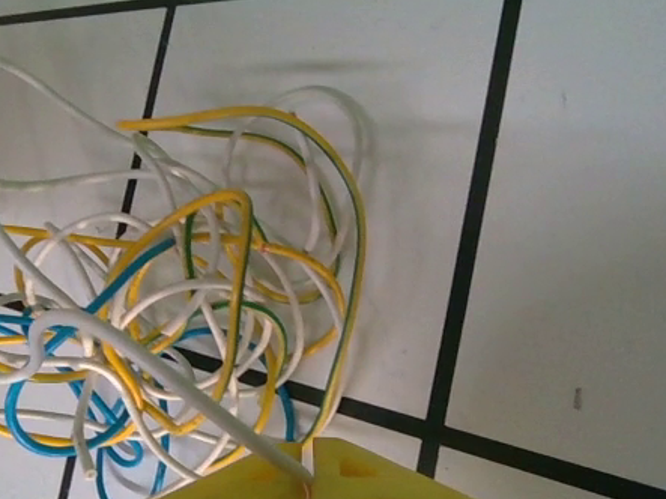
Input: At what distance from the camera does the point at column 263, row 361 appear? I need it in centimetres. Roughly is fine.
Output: 14 centimetres
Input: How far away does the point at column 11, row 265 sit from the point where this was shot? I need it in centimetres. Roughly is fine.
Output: 19 centimetres
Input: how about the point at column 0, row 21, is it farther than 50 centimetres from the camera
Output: no
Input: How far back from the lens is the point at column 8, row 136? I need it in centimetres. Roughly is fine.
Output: 20 centimetres
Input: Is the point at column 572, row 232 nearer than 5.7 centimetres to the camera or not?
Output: no
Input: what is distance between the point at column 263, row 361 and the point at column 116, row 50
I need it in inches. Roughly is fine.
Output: 4 inches
